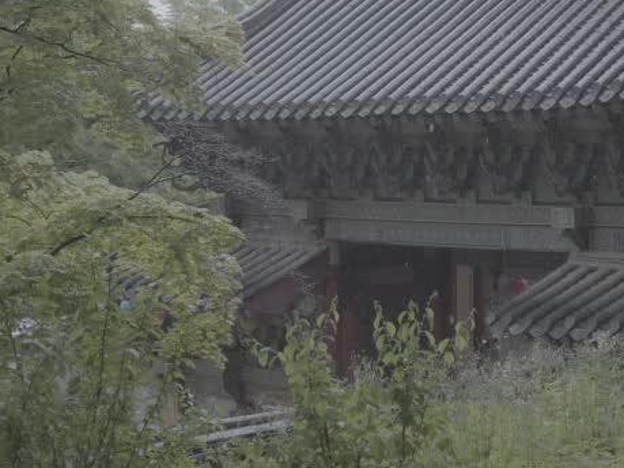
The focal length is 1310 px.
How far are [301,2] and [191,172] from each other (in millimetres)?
5460

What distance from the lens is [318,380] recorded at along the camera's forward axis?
200 inches

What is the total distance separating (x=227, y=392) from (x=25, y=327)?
881 centimetres

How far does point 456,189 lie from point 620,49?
87.6 inches

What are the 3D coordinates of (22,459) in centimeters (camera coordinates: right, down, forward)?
(-106, 83, 497)

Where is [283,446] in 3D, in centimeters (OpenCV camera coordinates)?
(-11, 82, 513)

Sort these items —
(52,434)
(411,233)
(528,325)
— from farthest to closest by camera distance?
(411,233), (528,325), (52,434)

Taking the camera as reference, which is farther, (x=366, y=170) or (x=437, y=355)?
(x=366, y=170)

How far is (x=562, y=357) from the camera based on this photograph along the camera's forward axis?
10.0 m

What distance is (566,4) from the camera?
1239cm

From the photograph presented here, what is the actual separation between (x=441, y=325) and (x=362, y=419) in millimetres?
9640

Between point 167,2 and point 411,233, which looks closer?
point 167,2

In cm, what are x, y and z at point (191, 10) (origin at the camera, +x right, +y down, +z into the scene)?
(-61, -114, 673)

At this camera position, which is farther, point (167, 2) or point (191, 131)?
point (191, 131)

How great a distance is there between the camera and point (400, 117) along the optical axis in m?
11.7

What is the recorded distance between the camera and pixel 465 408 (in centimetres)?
828

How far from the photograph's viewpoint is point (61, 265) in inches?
218

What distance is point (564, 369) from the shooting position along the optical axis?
957 centimetres

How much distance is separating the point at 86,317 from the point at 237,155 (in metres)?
6.97

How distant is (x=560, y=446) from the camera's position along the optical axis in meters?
7.68

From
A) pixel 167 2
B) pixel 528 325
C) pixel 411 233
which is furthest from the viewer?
pixel 411 233

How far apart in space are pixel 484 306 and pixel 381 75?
2.76 metres

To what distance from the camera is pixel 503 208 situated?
12015 mm
